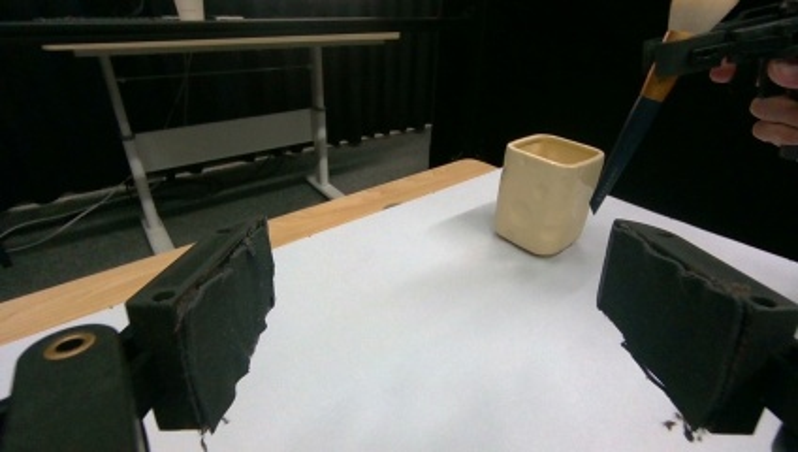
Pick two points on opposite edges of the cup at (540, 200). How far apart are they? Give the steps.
Real span ≈ 13.6 cm
Endpoints: (526, 249), (560, 137)
Apparent span = √((560 - 526)² + (249 - 137)²) = 117 px
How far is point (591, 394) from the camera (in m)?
0.299
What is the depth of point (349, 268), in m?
0.422
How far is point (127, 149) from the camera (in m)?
1.443
